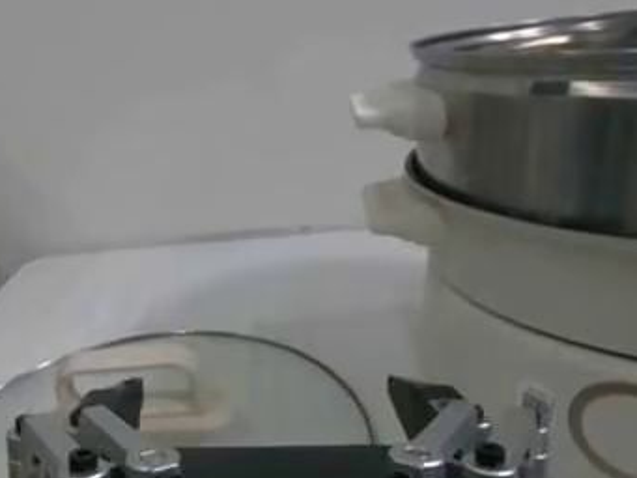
1. Is the distance from the camera to the spot at pixel (430, 213) greater than the distance to the spot at pixel (273, 378)?
no
2. Compared with the spot at pixel (154, 411), is the spot at pixel (602, 310) farther from the camera?
no
3. Quick one: depth of the spot at pixel (238, 402)?
416 mm
4. Tell me the distance from the viewpoint to the spot at pixel (208, 34).
645 mm
5. Now find how far the spot at pixel (154, 411) is from the spot at pixel (279, 471).
214 mm
6. In this picture, how far from the camera is the spot at pixel (279, 471)?
162 mm
7. Tell me how far it is between the spot at pixel (273, 378) and the spot at pixel (430, 213).
172 mm
